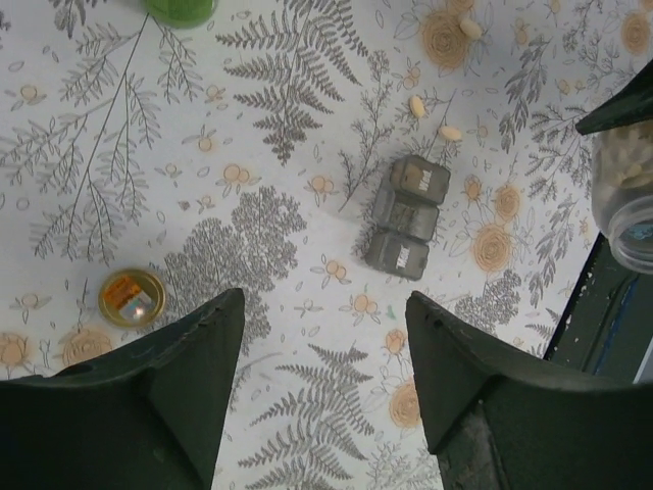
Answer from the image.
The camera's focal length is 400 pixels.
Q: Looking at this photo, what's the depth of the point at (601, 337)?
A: 39.5 centimetres, roughly.
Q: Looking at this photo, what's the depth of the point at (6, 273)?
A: 22.3 centimetres, roughly.
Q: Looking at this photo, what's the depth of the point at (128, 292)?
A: 23.7 centimetres, roughly.
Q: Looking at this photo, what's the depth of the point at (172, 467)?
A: 8.4 centimetres, roughly.
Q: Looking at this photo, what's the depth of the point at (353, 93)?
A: 28.6 centimetres, roughly.
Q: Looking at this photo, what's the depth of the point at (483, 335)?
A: 10.0 centimetres, roughly.
